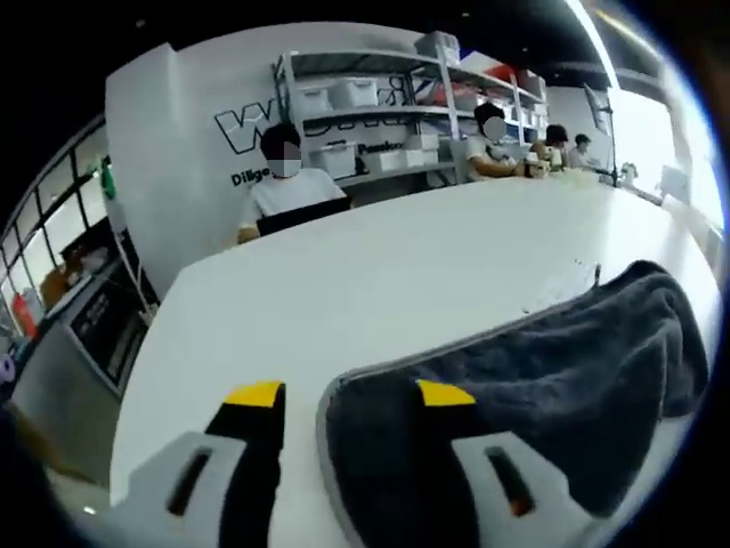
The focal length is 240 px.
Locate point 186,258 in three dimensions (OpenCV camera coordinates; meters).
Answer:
(-1.533, -0.140, 1.739)

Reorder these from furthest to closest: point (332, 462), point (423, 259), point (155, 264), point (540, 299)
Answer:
point (155, 264) → point (423, 259) → point (540, 299) → point (332, 462)

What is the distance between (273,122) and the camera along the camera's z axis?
5.692 feet

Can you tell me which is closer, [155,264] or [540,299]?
[540,299]

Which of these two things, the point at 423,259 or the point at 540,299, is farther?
the point at 423,259

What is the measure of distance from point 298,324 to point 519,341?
0.805 ft

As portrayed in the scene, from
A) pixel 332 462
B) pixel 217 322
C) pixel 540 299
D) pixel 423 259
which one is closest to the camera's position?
pixel 332 462

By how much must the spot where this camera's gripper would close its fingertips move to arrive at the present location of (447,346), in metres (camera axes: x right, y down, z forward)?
(0.081, 0.013, 0.072)

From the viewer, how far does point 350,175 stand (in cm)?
177.3

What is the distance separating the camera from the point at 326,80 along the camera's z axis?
170.4 cm

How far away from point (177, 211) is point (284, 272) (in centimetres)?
191.7

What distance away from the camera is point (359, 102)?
1480 mm

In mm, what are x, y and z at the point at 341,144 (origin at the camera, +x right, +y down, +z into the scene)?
(-130, -974, 1619)

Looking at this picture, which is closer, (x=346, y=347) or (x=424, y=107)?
(x=346, y=347)

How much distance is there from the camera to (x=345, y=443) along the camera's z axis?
0.416ft

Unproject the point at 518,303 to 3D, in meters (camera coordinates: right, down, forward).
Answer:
(0.193, 0.035, 0.243)

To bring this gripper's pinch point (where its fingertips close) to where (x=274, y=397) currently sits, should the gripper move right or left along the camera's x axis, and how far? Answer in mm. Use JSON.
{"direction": "left", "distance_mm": 34}

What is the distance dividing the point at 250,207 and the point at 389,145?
161.1 centimetres

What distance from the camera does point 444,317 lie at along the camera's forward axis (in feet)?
0.828

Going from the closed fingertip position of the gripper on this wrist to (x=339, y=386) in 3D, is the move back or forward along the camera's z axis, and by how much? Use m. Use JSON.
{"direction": "forward", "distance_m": 0.046}

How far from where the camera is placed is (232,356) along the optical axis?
245mm

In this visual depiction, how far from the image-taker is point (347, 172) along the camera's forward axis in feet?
5.742

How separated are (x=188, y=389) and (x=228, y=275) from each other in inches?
11.48

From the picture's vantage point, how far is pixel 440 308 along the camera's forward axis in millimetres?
266

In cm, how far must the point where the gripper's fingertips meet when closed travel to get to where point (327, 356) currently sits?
11.5

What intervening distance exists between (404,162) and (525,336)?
2009 mm

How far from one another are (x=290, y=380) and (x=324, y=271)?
21.5cm
